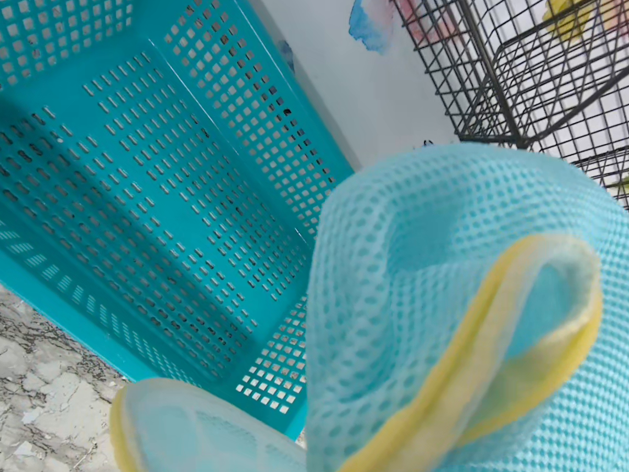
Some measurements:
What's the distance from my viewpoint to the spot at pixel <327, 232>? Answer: 9.3 centimeters.
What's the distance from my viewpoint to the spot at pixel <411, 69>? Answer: 37.4 centimeters.
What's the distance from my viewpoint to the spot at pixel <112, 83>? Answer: 37.6 centimeters.
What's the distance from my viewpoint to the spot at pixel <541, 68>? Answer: 30.1 centimeters.
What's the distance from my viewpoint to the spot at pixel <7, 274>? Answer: 23.0 centimeters.
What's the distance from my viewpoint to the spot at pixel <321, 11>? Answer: 39.3 centimeters.
